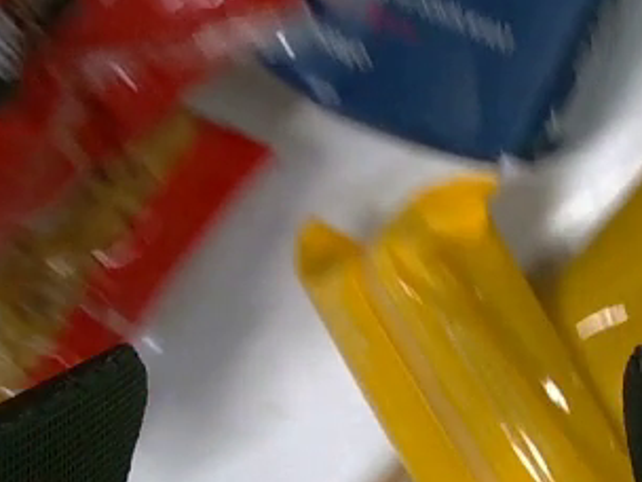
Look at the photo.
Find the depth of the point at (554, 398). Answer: 25.5 cm.
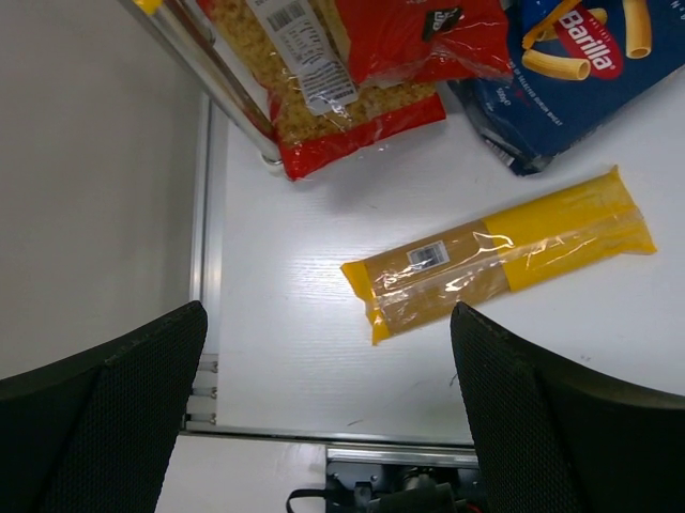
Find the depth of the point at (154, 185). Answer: 48.1 cm.
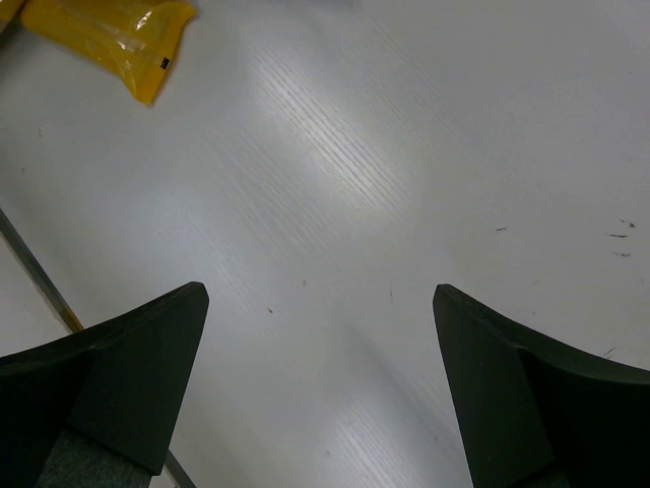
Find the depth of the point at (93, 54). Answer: 35.3 cm.
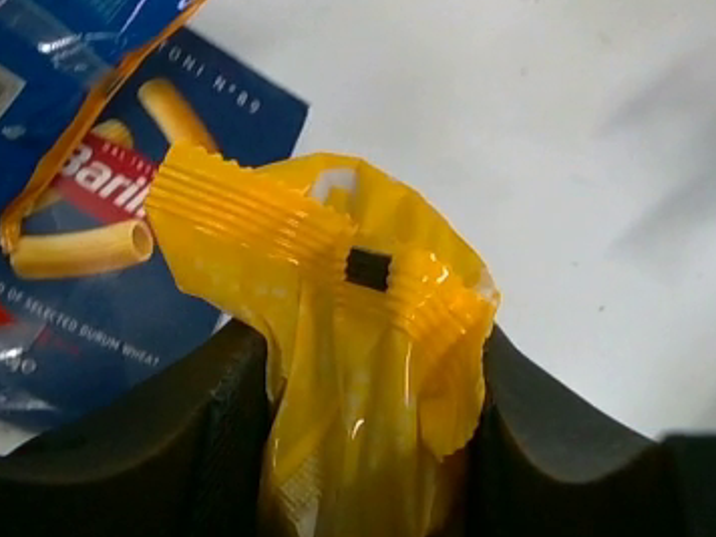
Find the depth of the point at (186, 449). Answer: 7.6 cm.
